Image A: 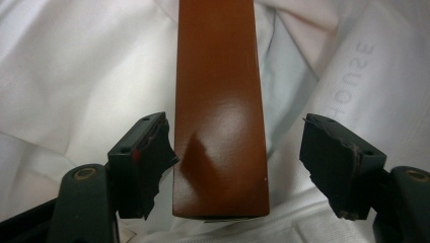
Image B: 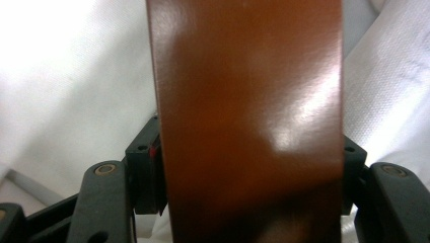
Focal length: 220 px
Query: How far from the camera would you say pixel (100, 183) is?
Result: 2.5 inches.
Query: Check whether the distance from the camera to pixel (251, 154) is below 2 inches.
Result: No.
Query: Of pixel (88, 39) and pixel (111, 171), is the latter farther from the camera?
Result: No.
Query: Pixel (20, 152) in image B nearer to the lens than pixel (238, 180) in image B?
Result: No.
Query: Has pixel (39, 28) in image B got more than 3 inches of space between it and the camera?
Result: Yes.
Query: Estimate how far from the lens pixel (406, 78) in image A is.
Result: 5.0 inches.
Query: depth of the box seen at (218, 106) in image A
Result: 4.7 inches.
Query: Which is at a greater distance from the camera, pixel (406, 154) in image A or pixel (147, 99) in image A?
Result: Pixel (147, 99) in image A.
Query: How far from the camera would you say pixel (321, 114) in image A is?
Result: 5.5 inches.
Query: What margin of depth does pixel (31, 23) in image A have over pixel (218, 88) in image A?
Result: 0.9 inches.
